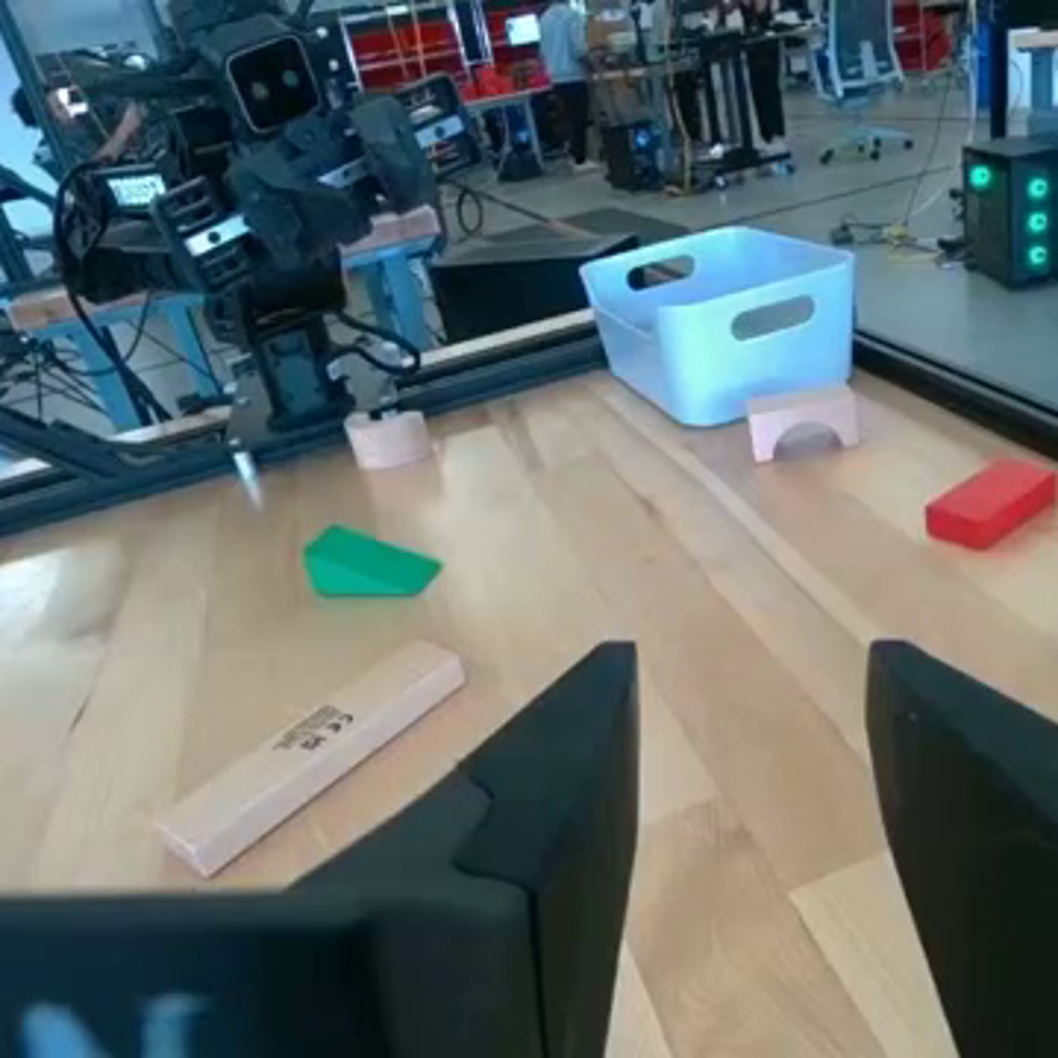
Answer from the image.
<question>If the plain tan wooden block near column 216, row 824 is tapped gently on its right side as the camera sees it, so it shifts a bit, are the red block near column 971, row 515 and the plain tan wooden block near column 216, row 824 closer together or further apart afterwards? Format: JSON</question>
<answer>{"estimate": "further apart"}</answer>
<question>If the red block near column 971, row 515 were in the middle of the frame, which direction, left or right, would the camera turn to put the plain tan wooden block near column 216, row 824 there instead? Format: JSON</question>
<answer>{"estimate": "left"}</answer>
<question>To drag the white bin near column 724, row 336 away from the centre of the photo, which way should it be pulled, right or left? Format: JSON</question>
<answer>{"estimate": "right"}</answer>
